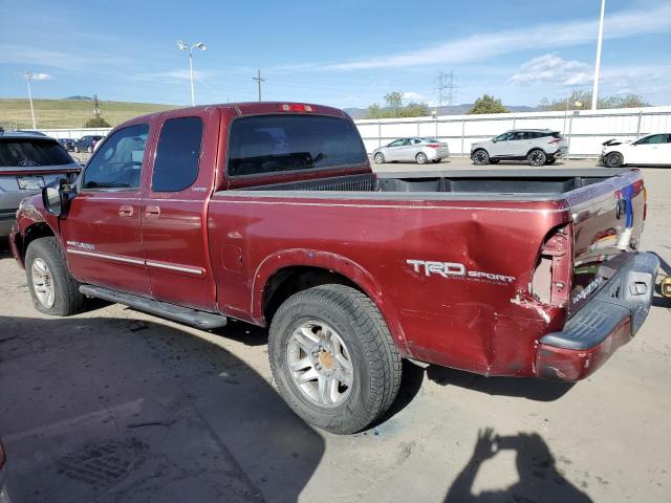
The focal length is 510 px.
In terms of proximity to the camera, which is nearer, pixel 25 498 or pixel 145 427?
pixel 25 498

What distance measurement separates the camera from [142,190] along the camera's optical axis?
3.97 metres

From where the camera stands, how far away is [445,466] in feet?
9.09

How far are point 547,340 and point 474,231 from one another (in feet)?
1.90

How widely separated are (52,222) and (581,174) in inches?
189

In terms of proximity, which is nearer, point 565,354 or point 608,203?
point 565,354

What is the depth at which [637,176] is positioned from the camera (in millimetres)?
3553

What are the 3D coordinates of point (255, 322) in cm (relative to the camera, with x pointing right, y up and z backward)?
(-55, -48, -348)

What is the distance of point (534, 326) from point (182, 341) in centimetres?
326

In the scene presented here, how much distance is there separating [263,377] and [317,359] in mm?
841

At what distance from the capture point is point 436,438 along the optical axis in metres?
3.04

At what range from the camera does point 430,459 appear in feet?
9.32

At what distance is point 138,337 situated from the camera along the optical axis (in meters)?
4.68

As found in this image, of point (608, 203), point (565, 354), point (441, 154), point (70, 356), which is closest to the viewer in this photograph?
point (565, 354)

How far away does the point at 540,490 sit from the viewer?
254 cm

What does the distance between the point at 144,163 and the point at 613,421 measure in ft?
12.3

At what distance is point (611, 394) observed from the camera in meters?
3.43

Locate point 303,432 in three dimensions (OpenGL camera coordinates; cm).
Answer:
(-20, -112, -316)

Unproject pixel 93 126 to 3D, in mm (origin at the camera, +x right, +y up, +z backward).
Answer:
(-35242, 18271, -74438)

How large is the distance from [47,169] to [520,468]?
7629 millimetres

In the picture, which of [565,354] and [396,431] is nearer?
[565,354]

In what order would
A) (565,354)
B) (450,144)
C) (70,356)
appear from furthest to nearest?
(450,144), (70,356), (565,354)

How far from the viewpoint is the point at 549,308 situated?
7.42 feet
